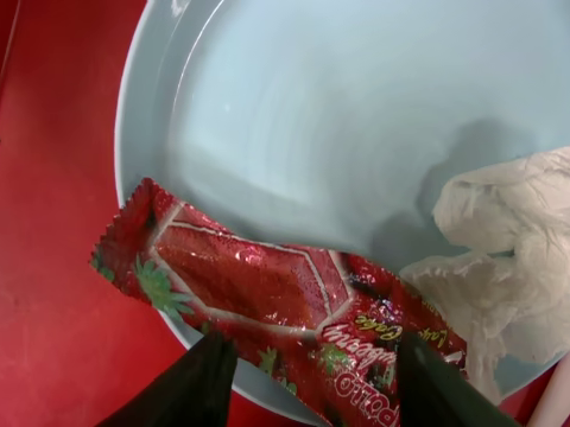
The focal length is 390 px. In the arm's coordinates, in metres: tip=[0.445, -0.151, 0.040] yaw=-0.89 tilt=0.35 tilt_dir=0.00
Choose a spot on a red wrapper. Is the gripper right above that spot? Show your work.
Red wrapper: at (280, 285)
Spot straight below the gripper: (300, 324)
Offset right in the picture ≈ -0.005 m
Offset up in the picture ≈ 0.011 m
Picture right, in the arm's axes = (cos(yaw), sin(yaw)) = (cos(-0.89), sin(-0.89)) = (0.629, -0.777)
Picture up, in the arm's axes = (-sin(yaw), cos(yaw)) = (0.777, 0.629)
Move = offset right × picture right + offset up × picture up = -0.005 × (0.629, -0.777) + 0.011 × (0.777, 0.629) = (0.005, 0.011) m
Target = tip + move = (0.445, -0.151) + (0.005, 0.011) = (0.450, -0.140) m
Distance to move = √(0.005² + 0.011²) = 0.012 m
Lined up (within 0.02 m)? 0.012 < 0.02, so yes
